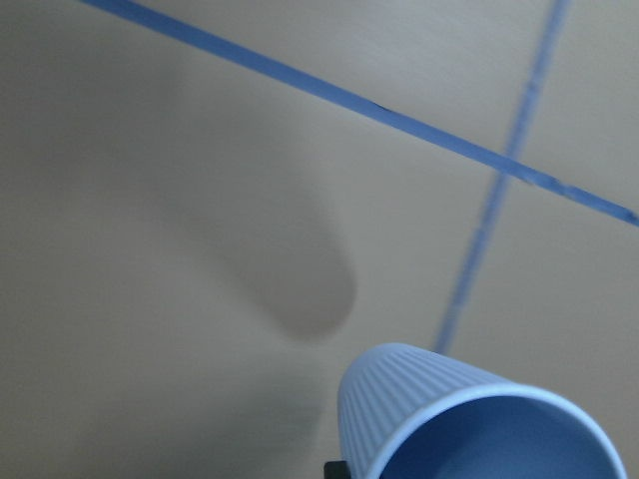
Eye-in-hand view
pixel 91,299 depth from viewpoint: 10 inches.
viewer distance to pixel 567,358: 14 inches.
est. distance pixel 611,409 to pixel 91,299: 16 inches.
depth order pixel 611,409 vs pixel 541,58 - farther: Pixel 611,409.
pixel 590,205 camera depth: 14 inches.
